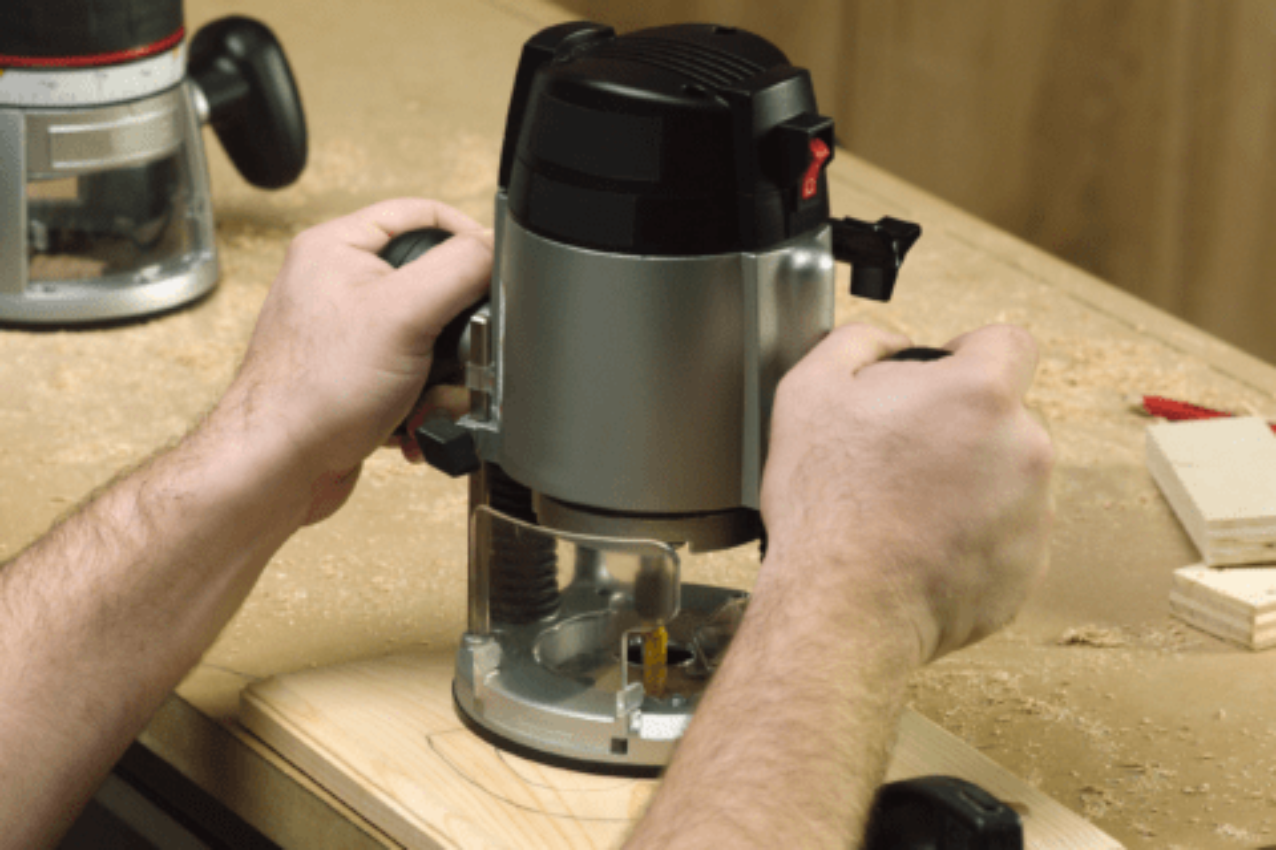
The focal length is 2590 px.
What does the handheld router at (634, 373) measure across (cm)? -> 27
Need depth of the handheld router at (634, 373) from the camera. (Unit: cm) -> 92
